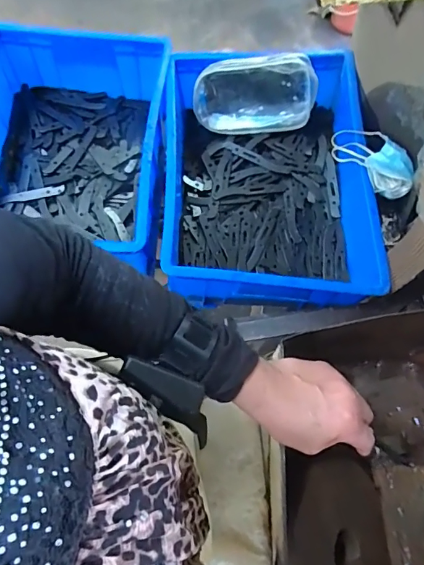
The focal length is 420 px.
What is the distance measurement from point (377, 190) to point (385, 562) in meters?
0.489

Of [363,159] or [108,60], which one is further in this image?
[108,60]

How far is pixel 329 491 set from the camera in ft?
1.553

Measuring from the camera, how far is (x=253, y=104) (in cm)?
70.5

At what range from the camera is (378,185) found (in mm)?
597

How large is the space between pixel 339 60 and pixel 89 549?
2.392 ft

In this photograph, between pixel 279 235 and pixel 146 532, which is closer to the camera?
pixel 146 532

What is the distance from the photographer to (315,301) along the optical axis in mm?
630

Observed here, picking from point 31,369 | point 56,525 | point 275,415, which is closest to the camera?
point 56,525

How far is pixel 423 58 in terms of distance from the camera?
1.591ft

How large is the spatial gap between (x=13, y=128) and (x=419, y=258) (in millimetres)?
680

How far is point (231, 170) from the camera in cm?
71.4

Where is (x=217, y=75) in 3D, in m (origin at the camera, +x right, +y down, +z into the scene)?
(0.008, -0.334, 0.677)

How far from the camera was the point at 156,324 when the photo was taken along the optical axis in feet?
1.132

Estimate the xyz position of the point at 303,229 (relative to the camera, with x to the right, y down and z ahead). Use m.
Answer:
(0.149, -0.086, 0.683)

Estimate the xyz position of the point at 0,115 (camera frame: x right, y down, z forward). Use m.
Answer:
(-0.353, -0.279, 0.704)

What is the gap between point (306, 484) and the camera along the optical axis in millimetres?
443

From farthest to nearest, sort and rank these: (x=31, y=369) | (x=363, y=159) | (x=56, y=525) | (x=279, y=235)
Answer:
1. (x=279, y=235)
2. (x=363, y=159)
3. (x=31, y=369)
4. (x=56, y=525)

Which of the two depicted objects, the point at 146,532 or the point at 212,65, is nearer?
the point at 146,532

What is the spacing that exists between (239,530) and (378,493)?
18.4cm

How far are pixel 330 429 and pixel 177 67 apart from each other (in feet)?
2.036

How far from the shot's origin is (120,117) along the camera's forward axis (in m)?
0.771

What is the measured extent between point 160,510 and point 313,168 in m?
0.620
